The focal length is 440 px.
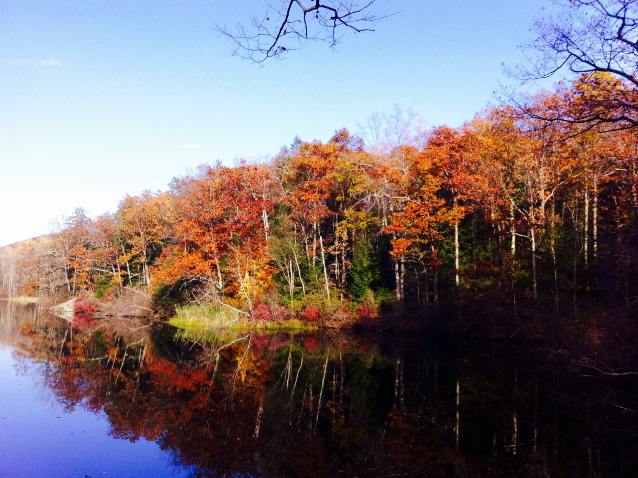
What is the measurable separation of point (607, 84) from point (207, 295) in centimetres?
2458

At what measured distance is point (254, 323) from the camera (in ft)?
85.6

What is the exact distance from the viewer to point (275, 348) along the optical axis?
18.7 meters

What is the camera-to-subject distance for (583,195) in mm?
21688

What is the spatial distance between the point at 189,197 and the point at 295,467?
2759cm

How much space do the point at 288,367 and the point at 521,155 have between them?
14143 millimetres

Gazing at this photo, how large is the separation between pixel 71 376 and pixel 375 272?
17369mm

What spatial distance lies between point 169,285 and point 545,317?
24268 millimetres

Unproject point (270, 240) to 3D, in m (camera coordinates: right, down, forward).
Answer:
(-3.10, 0.12, 28.02)

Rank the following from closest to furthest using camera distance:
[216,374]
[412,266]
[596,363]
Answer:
[596,363] < [216,374] < [412,266]

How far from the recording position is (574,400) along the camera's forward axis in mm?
10122

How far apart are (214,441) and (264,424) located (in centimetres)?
120

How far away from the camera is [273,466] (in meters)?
6.68

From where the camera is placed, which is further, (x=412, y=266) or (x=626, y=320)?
(x=412, y=266)

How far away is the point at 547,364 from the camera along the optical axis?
14.4m

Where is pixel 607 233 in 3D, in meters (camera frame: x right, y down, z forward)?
(11.80, -0.24, 17.86)

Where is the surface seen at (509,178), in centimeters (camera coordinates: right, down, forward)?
(960, -307, 2204)

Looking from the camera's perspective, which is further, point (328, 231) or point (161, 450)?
point (328, 231)

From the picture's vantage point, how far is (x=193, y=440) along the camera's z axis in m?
7.74

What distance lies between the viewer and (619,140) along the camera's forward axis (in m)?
14.4

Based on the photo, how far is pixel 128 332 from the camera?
83.1ft

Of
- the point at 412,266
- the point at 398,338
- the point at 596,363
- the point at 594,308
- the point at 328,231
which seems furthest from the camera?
the point at 328,231

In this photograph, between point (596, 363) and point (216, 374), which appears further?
point (216, 374)
